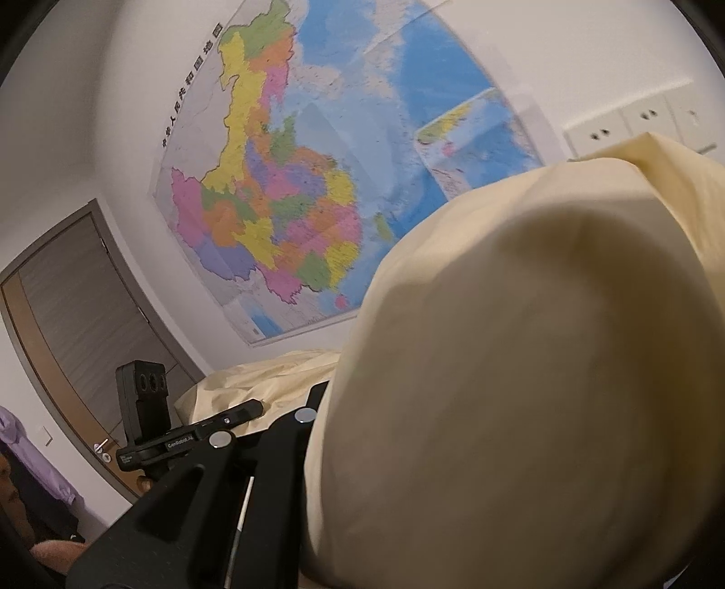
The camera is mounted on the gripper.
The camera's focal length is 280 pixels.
closer one (the surface at <430, 205>, the surface at <357, 246>): the surface at <430, 205>
closer to viewer the surface at <378, 240> vs the surface at <333, 110>: the surface at <333, 110>
Euclidean the surface at <357, 246>–the surface at <430, 205>: 13.7 cm
the surface at <142, 390> depth: 20.7 cm
sensor-to-surface at <486, 153> distance: 26.7 cm
